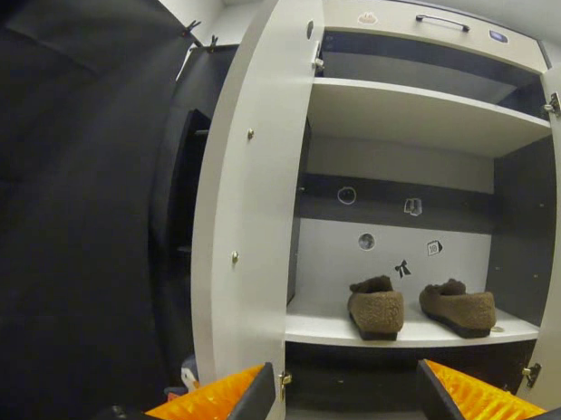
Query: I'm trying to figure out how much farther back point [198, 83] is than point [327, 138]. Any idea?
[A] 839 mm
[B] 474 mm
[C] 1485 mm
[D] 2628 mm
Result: [B]
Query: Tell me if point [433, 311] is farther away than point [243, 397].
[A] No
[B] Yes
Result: [B]
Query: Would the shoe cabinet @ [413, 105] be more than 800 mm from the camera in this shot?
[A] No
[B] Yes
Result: [A]
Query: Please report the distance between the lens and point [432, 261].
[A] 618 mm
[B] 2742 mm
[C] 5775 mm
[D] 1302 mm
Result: [A]
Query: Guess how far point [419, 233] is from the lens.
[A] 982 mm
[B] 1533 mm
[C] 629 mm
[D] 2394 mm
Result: [C]
